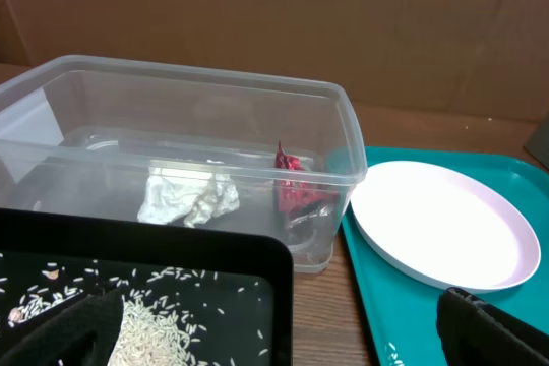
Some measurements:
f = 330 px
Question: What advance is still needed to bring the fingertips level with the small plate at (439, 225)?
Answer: It's 8.9 inches.

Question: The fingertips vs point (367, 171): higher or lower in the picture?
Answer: The fingertips are lower in the picture.

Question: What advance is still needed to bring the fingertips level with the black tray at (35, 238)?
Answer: It's 5.9 inches.

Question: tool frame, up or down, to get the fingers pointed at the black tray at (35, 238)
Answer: For pointing at the black tray at (35, 238), the required vertical shift in the gripper frame is down.

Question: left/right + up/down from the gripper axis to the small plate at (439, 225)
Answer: You'd move 6.7 inches to the right and 4.8 inches down.

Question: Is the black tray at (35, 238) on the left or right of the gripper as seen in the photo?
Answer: The black tray at (35, 238)? left.

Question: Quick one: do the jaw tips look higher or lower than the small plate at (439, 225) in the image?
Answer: In the image, the jaw tips appear lower than the small plate at (439, 225).

